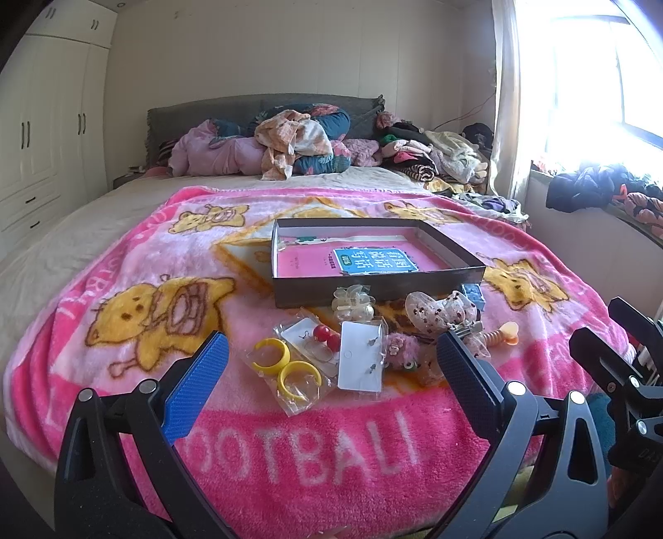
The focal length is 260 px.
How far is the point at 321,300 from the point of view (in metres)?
0.296

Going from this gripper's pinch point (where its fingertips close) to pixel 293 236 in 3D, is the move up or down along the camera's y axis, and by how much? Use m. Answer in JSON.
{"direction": "up", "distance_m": 0.087}

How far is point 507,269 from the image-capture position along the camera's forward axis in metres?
0.428

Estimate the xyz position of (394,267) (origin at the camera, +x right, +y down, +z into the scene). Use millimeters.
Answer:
(100, 5, 393)

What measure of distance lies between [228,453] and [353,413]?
108mm

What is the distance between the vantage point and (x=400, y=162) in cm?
172.4

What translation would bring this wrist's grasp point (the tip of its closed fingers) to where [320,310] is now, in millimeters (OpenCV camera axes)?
(-12, 19, 166)

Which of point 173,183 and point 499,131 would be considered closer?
point 173,183

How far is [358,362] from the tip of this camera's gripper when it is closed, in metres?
0.100

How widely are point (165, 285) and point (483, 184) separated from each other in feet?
6.790

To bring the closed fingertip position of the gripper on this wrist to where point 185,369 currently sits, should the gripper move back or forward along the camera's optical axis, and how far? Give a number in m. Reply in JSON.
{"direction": "back", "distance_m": 0.056}

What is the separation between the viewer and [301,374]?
8.10 inches

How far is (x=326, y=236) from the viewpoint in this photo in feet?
1.628

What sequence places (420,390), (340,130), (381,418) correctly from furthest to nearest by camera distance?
(340,130), (420,390), (381,418)

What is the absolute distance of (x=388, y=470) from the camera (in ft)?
0.466

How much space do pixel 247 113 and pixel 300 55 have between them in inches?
31.09

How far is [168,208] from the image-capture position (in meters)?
0.600

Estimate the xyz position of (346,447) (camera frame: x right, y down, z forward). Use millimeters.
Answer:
(12, 140, 159)

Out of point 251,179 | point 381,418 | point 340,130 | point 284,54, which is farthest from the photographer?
point 284,54

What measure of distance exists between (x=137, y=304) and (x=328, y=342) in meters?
0.259

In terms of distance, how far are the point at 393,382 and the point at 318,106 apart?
5.462ft

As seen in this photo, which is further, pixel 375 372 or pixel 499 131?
pixel 499 131

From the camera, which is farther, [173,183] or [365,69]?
[365,69]

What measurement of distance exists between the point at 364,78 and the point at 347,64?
0.716ft

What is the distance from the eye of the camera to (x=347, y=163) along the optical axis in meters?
1.378

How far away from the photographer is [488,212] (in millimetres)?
1299

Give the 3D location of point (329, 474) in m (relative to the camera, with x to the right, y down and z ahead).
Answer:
(-0.001, 0.155, 0.141)
